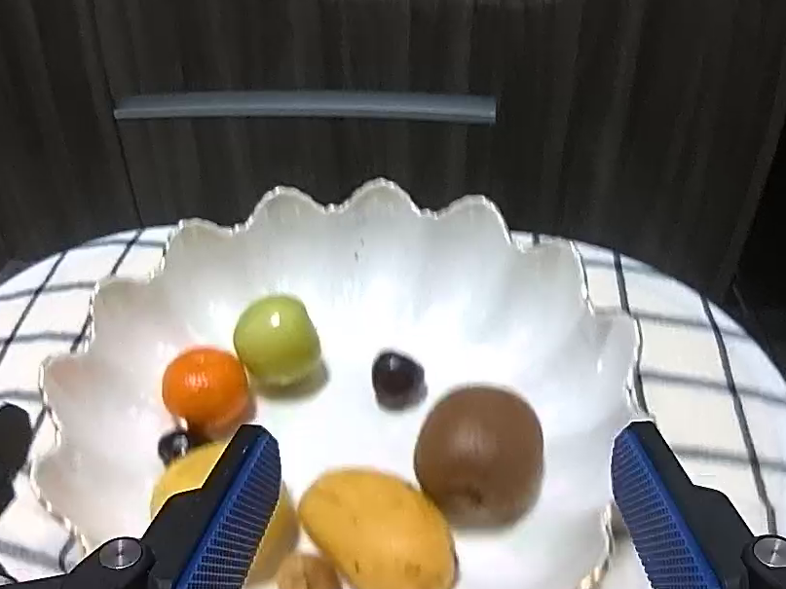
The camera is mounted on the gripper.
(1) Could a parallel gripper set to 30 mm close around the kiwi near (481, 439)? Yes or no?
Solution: no
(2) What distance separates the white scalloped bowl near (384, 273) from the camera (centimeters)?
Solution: 37.3 cm
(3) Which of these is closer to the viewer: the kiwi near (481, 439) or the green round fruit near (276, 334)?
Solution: the kiwi
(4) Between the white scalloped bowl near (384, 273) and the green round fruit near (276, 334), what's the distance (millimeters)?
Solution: 89 mm
